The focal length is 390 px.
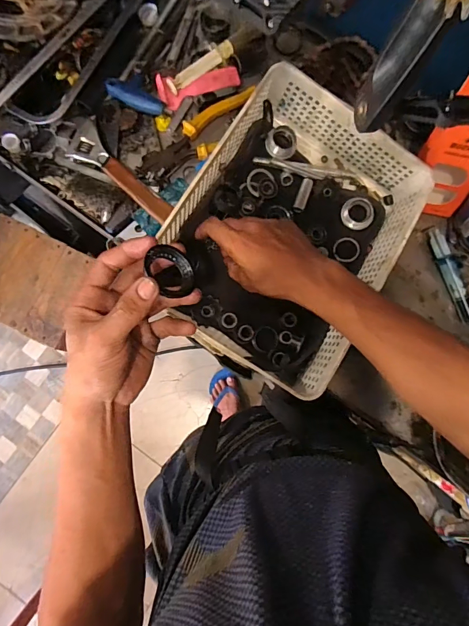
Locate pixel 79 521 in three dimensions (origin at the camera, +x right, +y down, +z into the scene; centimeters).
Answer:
(-13.4, 18.0, 34.0)

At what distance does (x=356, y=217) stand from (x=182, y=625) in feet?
1.590

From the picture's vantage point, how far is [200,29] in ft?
1.934

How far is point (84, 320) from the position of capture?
0.332 meters

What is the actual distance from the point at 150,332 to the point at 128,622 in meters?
0.257

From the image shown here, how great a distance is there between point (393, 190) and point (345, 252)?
0.375 feet

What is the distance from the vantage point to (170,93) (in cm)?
55.9

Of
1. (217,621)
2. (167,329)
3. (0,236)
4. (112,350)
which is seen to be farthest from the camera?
(0,236)

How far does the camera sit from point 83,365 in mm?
315

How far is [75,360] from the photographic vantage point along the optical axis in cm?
31.9

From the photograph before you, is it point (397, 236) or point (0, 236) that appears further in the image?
point (0, 236)

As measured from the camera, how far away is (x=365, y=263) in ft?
1.727

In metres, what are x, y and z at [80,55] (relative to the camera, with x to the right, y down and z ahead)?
(-0.215, -0.358, 0.549)

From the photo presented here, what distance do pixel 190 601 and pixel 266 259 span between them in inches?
11.88

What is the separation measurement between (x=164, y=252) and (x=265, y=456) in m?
0.239

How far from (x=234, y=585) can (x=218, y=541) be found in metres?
0.062

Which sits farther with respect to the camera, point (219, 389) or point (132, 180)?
point (219, 389)

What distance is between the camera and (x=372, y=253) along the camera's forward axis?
1.734ft

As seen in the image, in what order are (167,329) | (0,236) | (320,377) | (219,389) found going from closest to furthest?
(167,329)
(320,377)
(0,236)
(219,389)

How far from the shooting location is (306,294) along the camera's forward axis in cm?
41.1

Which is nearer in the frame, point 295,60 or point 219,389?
point 295,60

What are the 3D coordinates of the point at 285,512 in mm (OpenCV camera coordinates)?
(41, 162, 319)

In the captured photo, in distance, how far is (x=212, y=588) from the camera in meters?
0.269
